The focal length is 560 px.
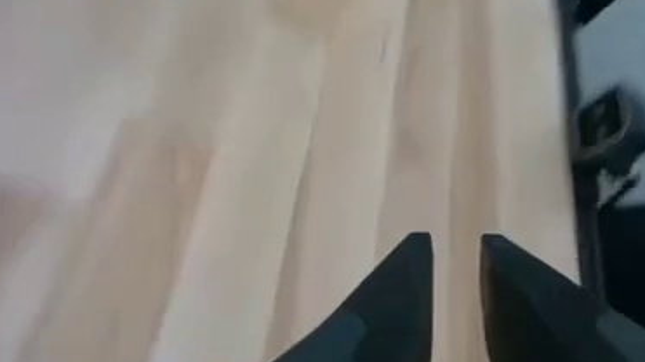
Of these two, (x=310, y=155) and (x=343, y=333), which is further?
(x=310, y=155)

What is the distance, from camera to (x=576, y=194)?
37.8cm

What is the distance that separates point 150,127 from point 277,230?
7.8 centimetres

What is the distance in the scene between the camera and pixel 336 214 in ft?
0.980

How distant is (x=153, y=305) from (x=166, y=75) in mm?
117

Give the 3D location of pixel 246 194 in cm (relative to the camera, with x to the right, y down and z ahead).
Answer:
(-3.6, 0.6, 28.6)

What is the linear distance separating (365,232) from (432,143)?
0.270ft

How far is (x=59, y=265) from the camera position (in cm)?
24.3

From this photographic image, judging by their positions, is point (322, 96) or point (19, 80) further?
point (322, 96)

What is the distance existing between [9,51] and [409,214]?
0.209 meters

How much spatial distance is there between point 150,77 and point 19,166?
0.073m

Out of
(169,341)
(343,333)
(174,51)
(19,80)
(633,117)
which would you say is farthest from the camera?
(633,117)

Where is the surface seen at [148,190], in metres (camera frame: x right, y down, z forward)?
(-0.077, 0.004, 0.268)

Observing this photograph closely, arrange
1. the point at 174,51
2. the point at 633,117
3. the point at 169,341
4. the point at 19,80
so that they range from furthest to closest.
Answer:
the point at 633,117
the point at 174,51
the point at 19,80
the point at 169,341

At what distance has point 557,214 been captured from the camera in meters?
0.360

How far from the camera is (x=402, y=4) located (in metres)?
0.393

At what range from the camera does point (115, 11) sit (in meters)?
0.304

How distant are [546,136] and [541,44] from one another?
95mm

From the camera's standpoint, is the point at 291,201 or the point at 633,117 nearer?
the point at 291,201

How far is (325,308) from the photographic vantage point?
0.275m

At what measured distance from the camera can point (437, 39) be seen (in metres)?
0.392

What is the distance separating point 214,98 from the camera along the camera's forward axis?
30.3 centimetres

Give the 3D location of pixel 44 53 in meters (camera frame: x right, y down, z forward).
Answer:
(-0.128, -0.060, 0.280)
